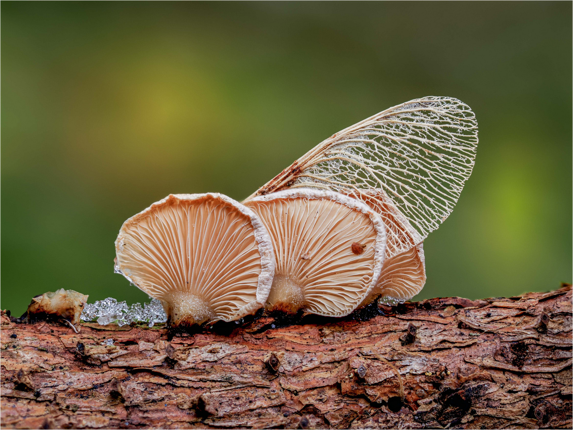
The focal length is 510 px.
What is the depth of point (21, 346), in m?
0.047
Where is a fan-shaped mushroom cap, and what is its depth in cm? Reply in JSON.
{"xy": [198, 257], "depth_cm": 4.9}
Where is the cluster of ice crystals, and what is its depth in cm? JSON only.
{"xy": [124, 312], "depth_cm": 5.2}
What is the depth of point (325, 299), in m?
0.053
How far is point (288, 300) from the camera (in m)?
0.053
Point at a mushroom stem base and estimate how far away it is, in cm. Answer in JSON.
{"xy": [285, 295], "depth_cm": 5.3}
